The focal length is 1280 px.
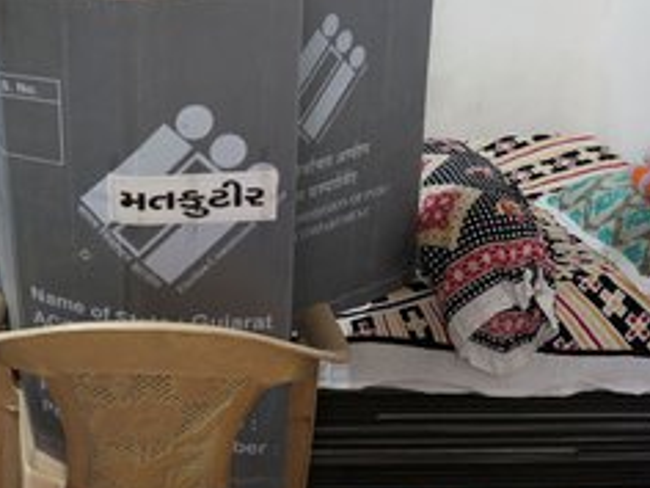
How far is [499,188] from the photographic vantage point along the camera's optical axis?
111 inches

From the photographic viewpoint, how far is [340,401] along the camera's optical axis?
269cm

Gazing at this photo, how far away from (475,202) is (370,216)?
2.87ft

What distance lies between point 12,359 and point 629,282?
61.7 inches

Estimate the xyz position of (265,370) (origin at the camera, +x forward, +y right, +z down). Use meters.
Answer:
(1.74, -0.08, 0.17)

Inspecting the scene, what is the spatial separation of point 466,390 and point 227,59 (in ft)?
4.50

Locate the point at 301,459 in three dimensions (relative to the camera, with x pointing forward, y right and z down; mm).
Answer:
(2257, -43, 374)

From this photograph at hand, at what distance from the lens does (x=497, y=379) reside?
106 inches

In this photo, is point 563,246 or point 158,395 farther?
point 563,246

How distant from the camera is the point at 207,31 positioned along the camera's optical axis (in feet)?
4.86

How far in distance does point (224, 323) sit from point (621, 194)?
5.07ft

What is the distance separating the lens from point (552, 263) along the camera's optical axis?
274cm

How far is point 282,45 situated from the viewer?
1503 millimetres

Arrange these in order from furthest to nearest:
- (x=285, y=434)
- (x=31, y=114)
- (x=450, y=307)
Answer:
(x=450, y=307) > (x=285, y=434) > (x=31, y=114)

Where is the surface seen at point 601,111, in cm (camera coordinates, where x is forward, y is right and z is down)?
(388, 81, -39)

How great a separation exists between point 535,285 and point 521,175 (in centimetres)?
91

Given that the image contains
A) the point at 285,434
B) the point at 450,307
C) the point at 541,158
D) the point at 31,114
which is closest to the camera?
the point at 31,114

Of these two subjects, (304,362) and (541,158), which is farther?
(541,158)

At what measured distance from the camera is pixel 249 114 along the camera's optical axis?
1.55 metres

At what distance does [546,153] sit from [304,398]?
5.07 feet

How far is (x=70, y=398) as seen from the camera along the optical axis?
179 cm

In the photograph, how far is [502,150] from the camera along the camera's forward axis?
3.61 metres

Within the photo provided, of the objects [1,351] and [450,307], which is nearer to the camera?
[1,351]
